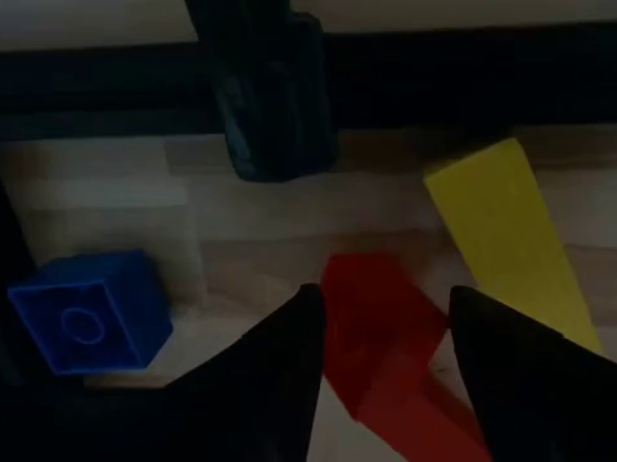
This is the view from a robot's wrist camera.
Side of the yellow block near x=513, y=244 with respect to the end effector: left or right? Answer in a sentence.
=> Relative to my fingers, the yellow block near x=513, y=244 is on my right.
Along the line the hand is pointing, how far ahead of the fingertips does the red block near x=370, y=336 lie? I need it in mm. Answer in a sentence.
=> The red block near x=370, y=336 lies ahead of the gripper tips, along the gripper axis, by 9 millimeters.
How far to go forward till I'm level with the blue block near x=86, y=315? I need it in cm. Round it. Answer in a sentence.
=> In the pointing direction, the distance still to close between the jaws and the blue block near x=86, y=315 is 1 centimeter.
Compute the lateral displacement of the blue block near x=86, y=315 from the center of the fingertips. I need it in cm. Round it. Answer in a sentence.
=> Laterally, the blue block near x=86, y=315 lies away from the gripper tips by 9 centimeters left.
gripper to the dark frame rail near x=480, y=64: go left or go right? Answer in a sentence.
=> To center on the dark frame rail near x=480, y=64, the arm must translate right.
